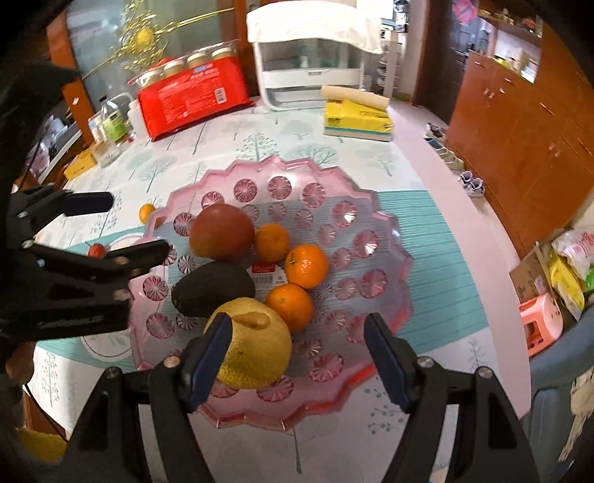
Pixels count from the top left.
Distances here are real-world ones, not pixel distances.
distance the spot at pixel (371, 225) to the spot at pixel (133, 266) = 20.0 cm
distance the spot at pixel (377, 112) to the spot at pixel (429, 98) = 303.1 cm
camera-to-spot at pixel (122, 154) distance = 47.3 cm
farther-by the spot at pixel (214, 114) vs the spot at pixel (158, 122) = 6.8 cm
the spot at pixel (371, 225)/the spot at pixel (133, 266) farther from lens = the spot at pixel (371, 225)
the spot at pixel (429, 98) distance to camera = 213.5 cm
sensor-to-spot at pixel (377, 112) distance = 36.1 cm
